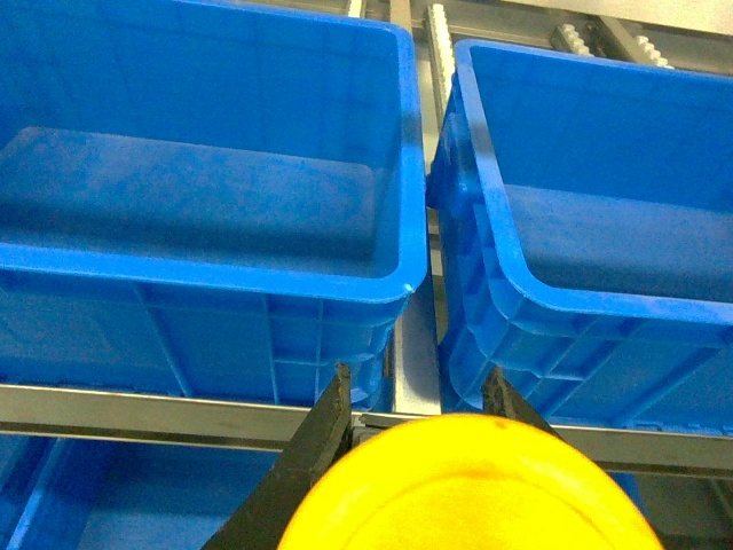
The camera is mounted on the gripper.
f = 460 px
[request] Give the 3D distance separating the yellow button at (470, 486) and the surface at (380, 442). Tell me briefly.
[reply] Roughly 0.6 inches in a straight line.
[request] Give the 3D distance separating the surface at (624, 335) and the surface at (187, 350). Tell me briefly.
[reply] Roughly 10.0 inches in a straight line.
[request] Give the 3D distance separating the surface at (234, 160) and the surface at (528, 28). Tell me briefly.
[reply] Roughly 31.2 inches in a straight line.
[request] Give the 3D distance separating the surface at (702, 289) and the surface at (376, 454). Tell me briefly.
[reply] Roughly 21.7 inches in a straight line.
